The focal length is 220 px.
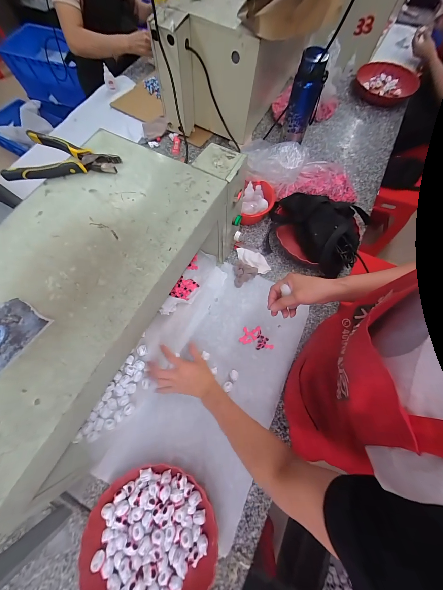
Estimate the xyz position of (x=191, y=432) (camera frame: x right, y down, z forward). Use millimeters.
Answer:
(-70, 319, 509)

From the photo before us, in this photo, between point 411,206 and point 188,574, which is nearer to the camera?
point 188,574

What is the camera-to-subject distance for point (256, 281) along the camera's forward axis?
64.9 centimetres

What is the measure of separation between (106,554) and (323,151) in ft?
4.158

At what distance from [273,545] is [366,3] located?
2284 mm

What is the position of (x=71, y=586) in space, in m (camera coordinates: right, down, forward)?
(-0.285, 0.554, 0.419)

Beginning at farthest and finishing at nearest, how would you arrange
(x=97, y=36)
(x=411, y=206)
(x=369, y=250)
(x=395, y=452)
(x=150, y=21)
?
(x=369, y=250) > (x=411, y=206) > (x=97, y=36) > (x=150, y=21) > (x=395, y=452)

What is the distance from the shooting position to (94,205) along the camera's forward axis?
379mm

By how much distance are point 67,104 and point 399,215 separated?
2648 millimetres

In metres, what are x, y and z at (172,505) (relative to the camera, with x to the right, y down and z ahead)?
(-0.097, 0.414, 0.433)

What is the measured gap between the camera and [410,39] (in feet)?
3.462

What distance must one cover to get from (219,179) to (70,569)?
802 millimetres

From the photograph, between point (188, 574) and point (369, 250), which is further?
point (369, 250)

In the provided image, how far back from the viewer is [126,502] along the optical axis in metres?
0.442

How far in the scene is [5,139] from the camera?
1.765 meters

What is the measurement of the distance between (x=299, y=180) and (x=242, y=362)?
1.881 feet

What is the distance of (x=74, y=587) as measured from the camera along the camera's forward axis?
41.9 cm

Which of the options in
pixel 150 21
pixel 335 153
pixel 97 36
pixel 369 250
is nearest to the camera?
pixel 150 21

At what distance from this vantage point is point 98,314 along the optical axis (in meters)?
0.311

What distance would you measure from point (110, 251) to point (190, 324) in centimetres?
29.9

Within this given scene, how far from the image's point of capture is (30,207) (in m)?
0.376

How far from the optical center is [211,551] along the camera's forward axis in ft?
1.364

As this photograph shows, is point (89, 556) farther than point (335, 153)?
No
